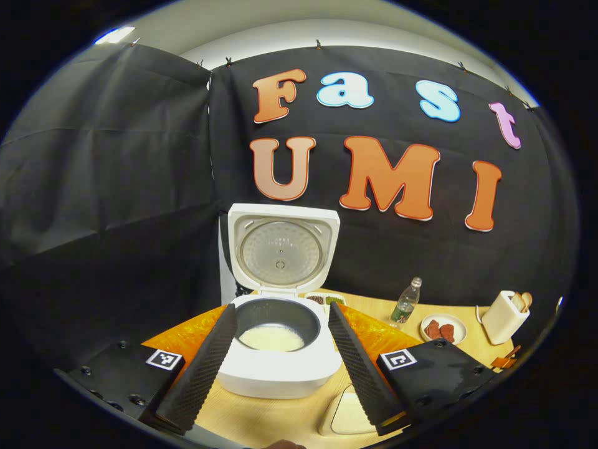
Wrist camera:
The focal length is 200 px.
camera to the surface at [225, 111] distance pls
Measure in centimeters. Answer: The surface at [225, 111] sits about 89.3 centimeters away.
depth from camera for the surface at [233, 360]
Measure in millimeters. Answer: That's 237 millimeters.
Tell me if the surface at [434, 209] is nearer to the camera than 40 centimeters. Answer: no
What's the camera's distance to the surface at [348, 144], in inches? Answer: It's about 26.6 inches away.
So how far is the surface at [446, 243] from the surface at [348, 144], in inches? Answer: Looks like 22.2 inches.
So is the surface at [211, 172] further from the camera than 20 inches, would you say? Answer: yes
